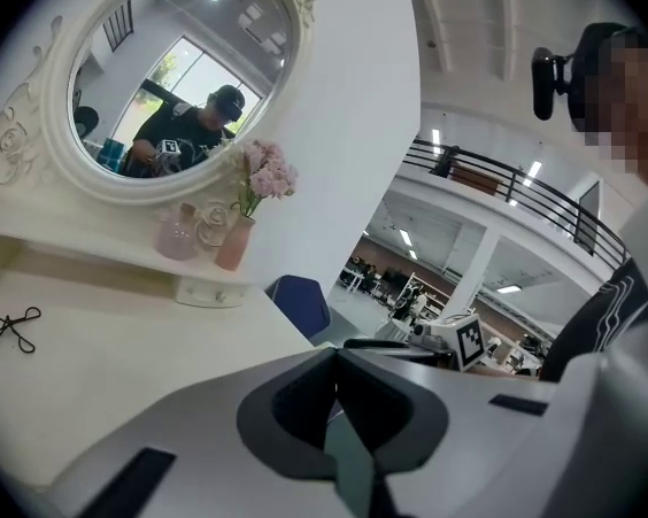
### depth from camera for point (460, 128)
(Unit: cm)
About 299.5 cm.

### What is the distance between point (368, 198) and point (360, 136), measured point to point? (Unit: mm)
About 335 mm.

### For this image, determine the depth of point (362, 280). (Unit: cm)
About 482.5 cm.

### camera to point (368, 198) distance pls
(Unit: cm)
About 89.4 cm.

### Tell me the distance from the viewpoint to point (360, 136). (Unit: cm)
About 62.5 cm.

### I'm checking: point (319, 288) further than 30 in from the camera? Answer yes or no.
Yes.

